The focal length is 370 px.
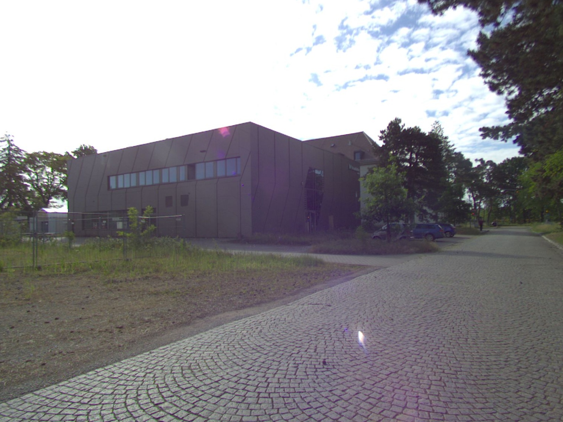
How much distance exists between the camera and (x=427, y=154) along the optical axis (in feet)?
192

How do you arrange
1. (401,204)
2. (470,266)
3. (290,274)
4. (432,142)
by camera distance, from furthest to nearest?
(432,142), (401,204), (470,266), (290,274)

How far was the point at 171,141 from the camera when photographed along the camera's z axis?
37397mm

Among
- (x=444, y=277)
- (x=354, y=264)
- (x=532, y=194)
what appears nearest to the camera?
(x=444, y=277)

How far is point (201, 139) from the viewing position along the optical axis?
1385 inches

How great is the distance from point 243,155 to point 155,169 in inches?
459

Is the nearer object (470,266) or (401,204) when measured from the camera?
(470,266)

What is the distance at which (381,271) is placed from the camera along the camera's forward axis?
11.6m

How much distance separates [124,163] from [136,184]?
3.13m

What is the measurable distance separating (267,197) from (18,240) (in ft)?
66.2

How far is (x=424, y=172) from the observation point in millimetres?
57641

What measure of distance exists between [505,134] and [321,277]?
30.4 metres

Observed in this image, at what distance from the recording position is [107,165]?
43117 millimetres

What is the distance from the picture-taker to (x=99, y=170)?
4385cm

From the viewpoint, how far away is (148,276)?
1121 cm

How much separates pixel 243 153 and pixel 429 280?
80.8ft

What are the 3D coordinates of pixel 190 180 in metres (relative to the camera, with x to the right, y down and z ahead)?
(-9.17, -2.99, 36.92)

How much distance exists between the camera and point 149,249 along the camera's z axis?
17047 mm

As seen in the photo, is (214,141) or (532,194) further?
(532,194)

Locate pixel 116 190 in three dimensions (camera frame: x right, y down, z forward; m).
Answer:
(-19.21, -2.29, 42.34)

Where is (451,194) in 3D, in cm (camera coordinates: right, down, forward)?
(2269, -215, 5106)

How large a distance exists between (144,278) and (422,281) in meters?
7.40
